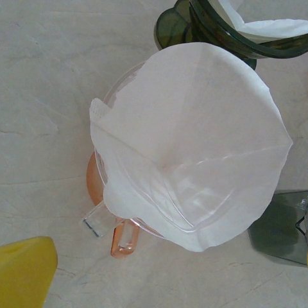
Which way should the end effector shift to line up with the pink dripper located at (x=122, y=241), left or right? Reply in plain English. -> Relative to the gripper, the pink dripper located at (x=122, y=241) is on the left.
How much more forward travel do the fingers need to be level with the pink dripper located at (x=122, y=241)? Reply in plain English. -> The axial distance from the jaws to the pink dripper located at (x=122, y=241) is 10.6 centimetres.
